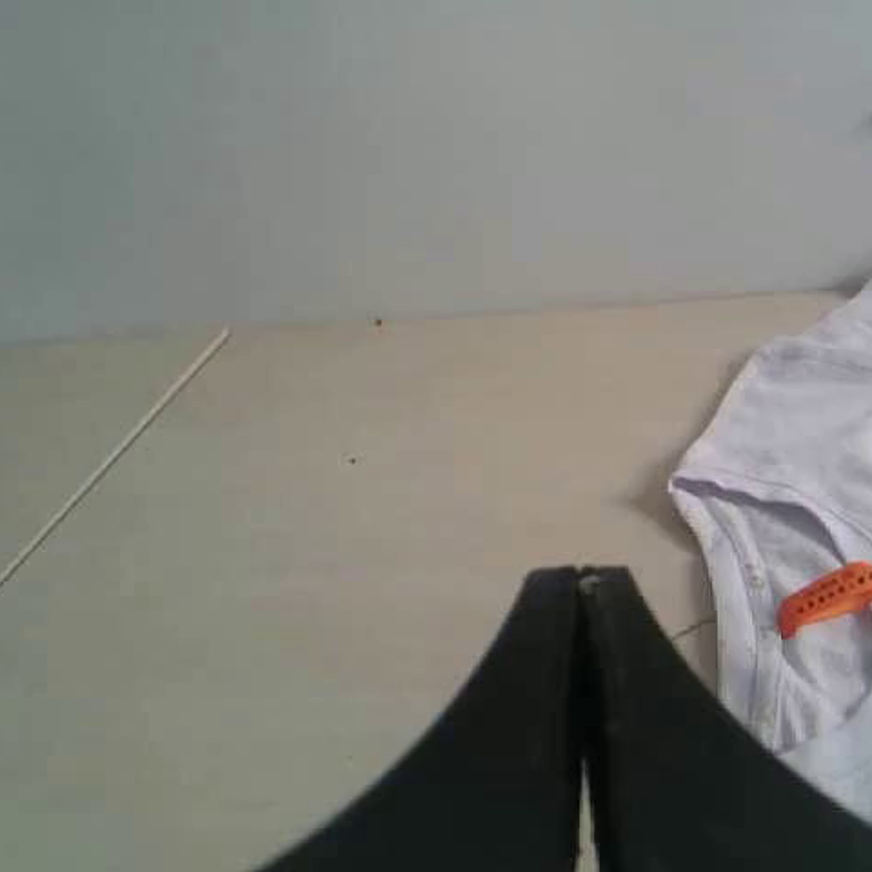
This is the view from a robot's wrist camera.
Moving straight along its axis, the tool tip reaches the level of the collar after 25.2 cm.
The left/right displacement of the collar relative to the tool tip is 7.3 cm right.
